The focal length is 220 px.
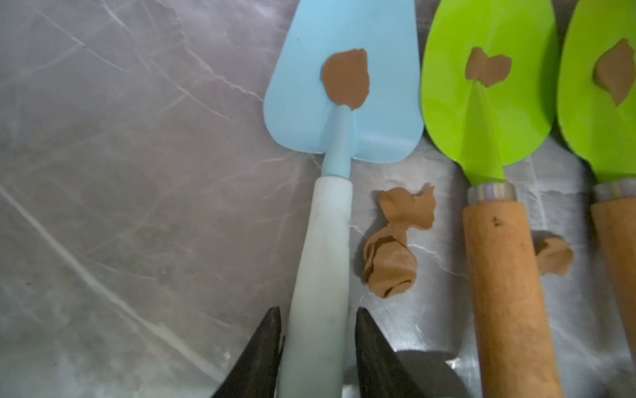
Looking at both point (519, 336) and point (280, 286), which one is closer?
point (519, 336)

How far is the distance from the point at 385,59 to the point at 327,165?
54mm

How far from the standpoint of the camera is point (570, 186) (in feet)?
0.363

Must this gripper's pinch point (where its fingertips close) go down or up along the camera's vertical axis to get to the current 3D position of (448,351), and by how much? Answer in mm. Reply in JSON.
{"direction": "down", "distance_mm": 18}

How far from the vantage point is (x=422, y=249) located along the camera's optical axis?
0.353 ft

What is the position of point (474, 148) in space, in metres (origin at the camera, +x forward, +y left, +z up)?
(0.105, -0.075, 0.021)

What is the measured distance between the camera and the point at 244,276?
0.106 meters

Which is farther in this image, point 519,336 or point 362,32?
point 362,32

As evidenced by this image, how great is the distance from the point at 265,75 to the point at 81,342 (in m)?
0.146

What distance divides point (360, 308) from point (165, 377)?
0.095 meters

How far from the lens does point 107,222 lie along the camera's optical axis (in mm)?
107

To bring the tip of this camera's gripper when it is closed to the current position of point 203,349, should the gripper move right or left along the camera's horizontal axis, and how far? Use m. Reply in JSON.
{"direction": "left", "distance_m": 0.053}

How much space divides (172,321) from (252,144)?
87mm

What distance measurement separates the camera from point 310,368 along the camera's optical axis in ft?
0.250

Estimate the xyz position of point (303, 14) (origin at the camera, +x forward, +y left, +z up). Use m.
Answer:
(0.101, 0.006, 0.078)

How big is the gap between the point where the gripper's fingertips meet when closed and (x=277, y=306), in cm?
2.1

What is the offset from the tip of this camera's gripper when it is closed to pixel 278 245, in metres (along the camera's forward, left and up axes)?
(0.012, 0.018, 0.029)

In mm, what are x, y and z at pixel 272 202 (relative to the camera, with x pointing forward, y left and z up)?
(108, 22, -3)

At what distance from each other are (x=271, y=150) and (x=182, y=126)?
0.046 m

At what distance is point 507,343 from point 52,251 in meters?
0.196

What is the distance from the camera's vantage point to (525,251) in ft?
0.277

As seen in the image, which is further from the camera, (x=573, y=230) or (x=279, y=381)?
(x=573, y=230)

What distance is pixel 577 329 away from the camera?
10.6 centimetres

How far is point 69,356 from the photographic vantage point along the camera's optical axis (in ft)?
0.336

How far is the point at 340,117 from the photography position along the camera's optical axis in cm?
10.5
